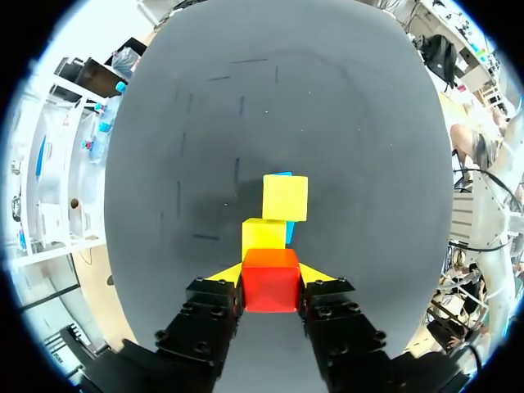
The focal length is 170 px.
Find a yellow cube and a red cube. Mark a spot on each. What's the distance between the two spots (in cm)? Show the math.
Yellow cube: pixel (284, 198), depth ≈ 11.6 cm
Red cube: pixel (270, 269), depth ≈ 8.7 cm
Offset in the image plane ≈ 3.9 cm
Depth offset = 11.6 - 8.7 = 2.9 cm
Straight-line distance = sqrt(offset in the image plane^2 + depth offset^2) = sqrt(3.9^2 + 2.9^2) = 4.9 cm
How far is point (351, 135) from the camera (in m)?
0.196
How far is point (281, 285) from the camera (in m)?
0.086
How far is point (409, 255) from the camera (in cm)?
19.1
